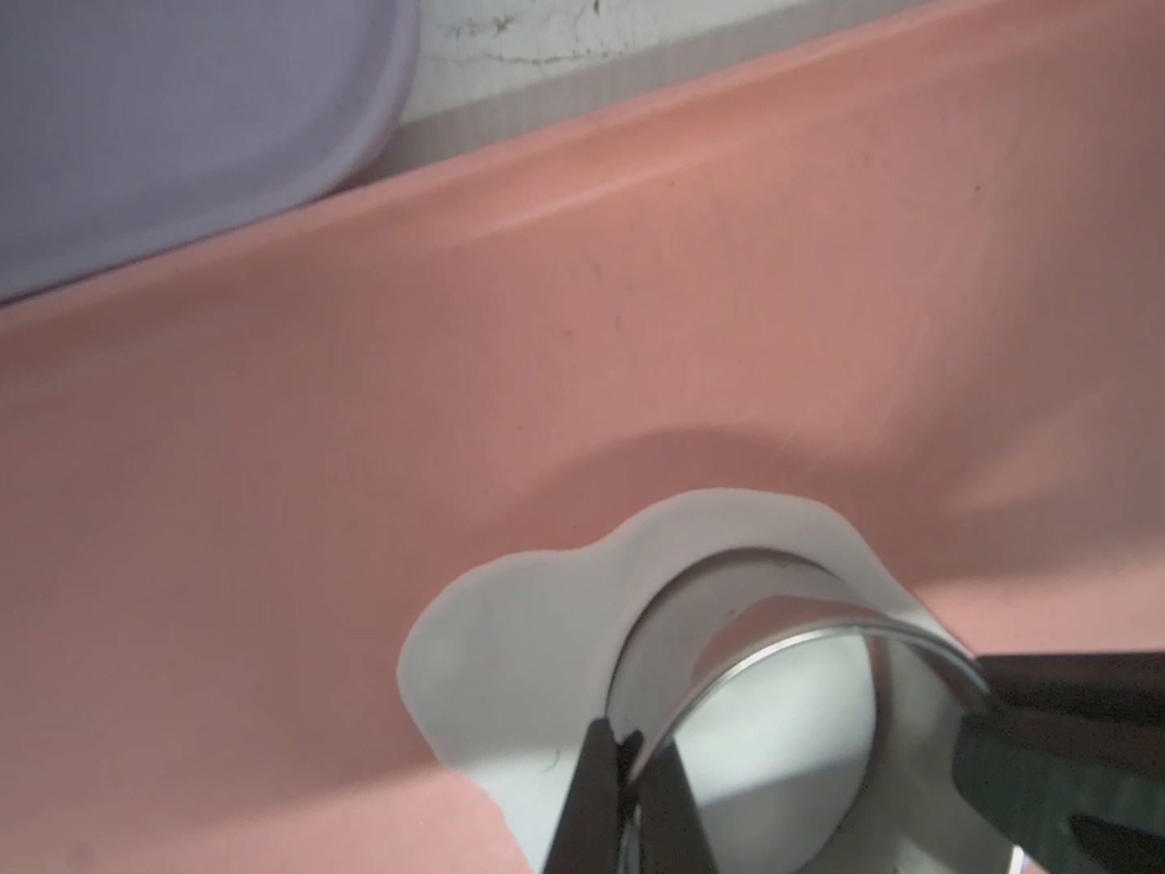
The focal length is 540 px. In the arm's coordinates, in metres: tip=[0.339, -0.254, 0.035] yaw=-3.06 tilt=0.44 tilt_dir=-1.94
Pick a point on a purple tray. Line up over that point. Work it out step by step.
Purple tray: at (116, 71)
Where the gripper would land: (575, 670)
Gap right in the picture ≈ -0.078 m
Gap up in the picture ≈ 0.105 m
Picture right, in the arm's axes = (cos(yaw), sin(yaw)) = (cos(-3.06), sin(-3.06)) = (-0.997, -0.082)
Picture up, in the arm's axes = (-sin(yaw), cos(yaw)) = (0.082, -0.997)
Move = gap right · picture right + gap up · picture up = -0.078 · (-0.997, -0.082) + 0.105 · (0.082, -0.997) = (0.086, -0.098) m
Goal = tip + move = (0.339, -0.254) + (0.086, -0.098) = (0.425, -0.352) m
Distance to move = √(0.086² + (-0.098)²) = 0.130 m
Lined up before moving (within 0.02 m)? 0.130 ≥ 0.02, so no
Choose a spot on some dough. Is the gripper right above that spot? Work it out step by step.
Dough: at (497, 634)
Where the gripper would land: (575, 670)
Gap right in the picture ≈ -0.015 m
Gap up in the picture ≈ 0.005 m
Picture right, in the arm's axes = (cos(yaw), sin(yaw)) = (cos(-3.06), sin(-3.06)) = (-0.997, -0.082)
Picture up, in the arm's axes = (-sin(yaw), cos(yaw)) = (0.082, -0.997)
Move = gap right · picture right + gap up · picture up = -0.015 · (-0.997, -0.082) + 0.005 · (0.082, -0.997) = (0.015, -0.004) m
Goal = tip + move = (0.339, -0.254) + (0.015, -0.004) = (0.354, -0.258) m
Distance to move = √(0.015² + (-0.004)²) = 0.016 m
Lined up (within 0.02 m)? 0.016 < 0.02, so yes
